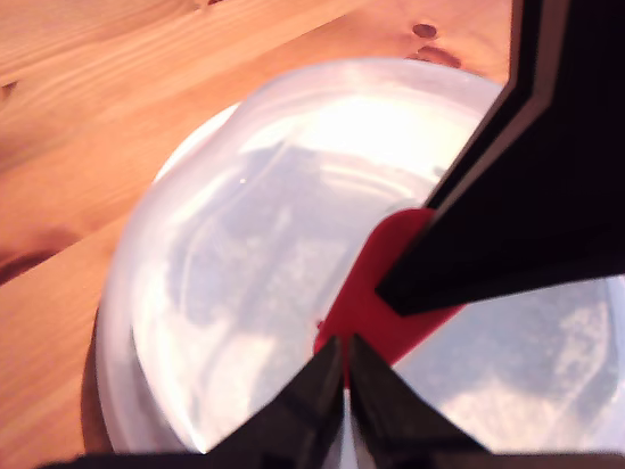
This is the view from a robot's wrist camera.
depth order point (216, 202) vs point (545, 144) - farther: Point (216, 202)
point (467, 157) distance from viewpoint: 0.123 m
point (87, 164) depth value: 0.230 m
more remote of point (282, 221) and point (278, 416): Point (282, 221)
point (454, 449) camera distance: 0.078 m
Euclidean distance point (216, 202) to point (87, 164): 0.067 m
